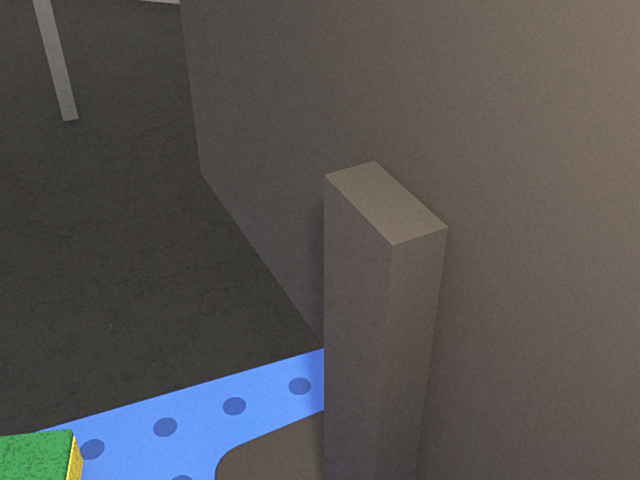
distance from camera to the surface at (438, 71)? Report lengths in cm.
24.6 centimeters.
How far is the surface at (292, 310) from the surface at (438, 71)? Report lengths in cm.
138.1 centimeters.
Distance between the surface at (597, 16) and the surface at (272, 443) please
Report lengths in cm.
40.5 centimeters.
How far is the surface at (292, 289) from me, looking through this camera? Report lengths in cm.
46.7 centimeters.
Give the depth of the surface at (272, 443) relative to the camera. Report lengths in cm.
50.9 centimeters.
